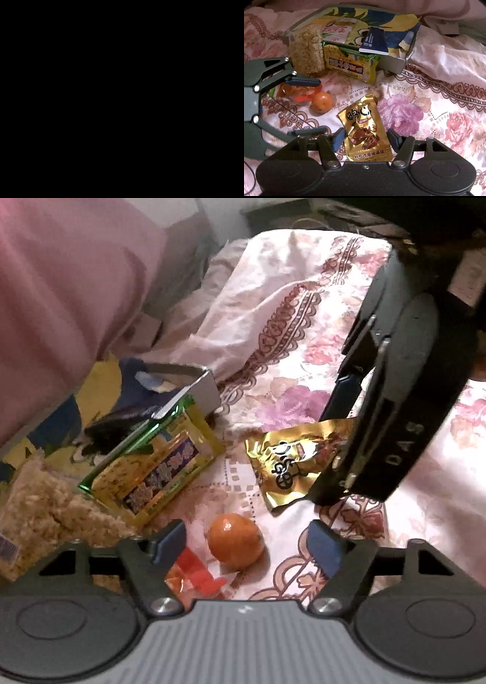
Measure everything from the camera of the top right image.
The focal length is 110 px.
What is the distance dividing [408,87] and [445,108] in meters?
0.081

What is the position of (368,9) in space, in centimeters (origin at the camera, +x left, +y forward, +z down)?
(-0.7, 29.3, -33.4)

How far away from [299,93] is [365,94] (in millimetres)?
122

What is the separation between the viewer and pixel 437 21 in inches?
10.64

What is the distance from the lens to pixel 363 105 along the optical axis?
168 millimetres

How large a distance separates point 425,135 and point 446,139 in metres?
0.047

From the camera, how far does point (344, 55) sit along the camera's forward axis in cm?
17.3

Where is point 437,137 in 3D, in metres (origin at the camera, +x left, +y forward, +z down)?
(-0.112, 0.148, 0.052)

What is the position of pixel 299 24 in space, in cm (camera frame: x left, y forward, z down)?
(22.1, 25.3, -26.4)

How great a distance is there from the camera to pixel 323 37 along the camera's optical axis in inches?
8.84

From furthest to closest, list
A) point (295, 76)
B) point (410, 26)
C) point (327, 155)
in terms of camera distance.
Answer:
1. point (410, 26)
2. point (295, 76)
3. point (327, 155)

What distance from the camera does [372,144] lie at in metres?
0.145

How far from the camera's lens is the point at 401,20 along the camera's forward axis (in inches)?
10.48

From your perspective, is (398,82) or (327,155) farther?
(398,82)

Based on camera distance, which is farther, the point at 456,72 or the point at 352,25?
the point at 352,25

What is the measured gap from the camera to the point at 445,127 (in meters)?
0.157

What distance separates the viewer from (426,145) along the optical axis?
0.076 metres

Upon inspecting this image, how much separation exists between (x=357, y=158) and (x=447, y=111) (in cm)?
17.5

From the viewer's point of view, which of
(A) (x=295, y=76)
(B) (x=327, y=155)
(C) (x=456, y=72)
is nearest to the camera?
(B) (x=327, y=155)

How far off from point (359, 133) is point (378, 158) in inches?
1.67

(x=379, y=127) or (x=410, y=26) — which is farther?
(x=410, y=26)

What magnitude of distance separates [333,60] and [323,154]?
0.554 feet

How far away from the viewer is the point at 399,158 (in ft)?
0.206
